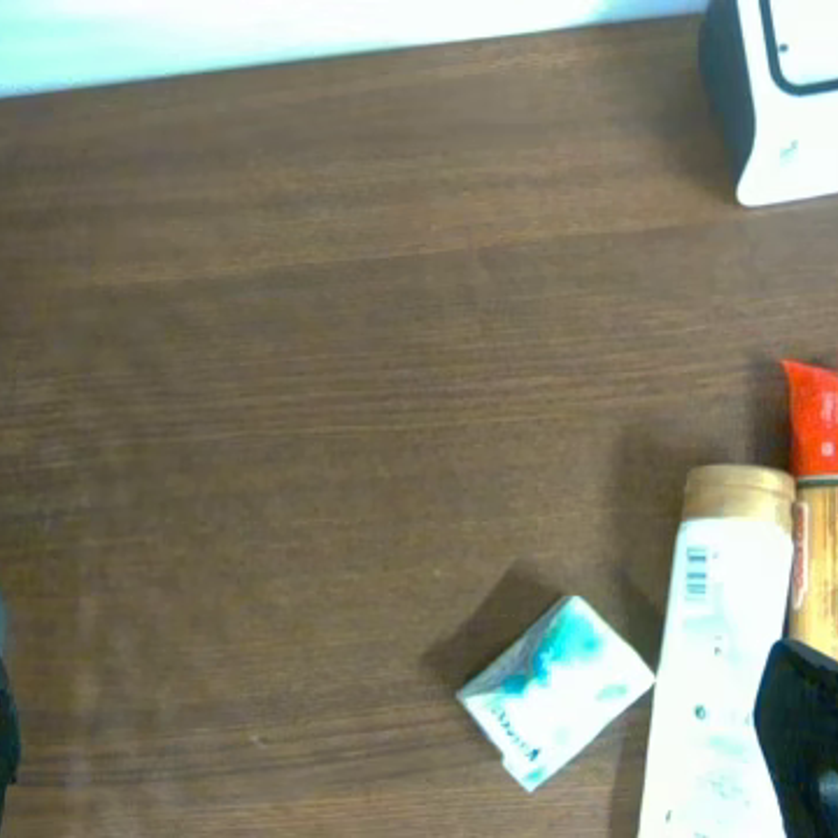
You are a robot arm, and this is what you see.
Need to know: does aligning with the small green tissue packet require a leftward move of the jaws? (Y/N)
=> N
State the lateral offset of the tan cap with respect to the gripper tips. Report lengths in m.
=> 0.155 meters right
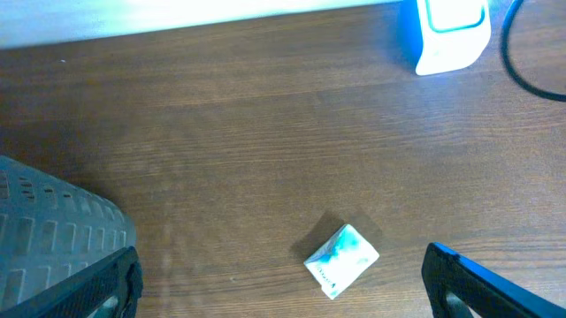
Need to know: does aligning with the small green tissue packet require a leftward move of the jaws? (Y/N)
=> N
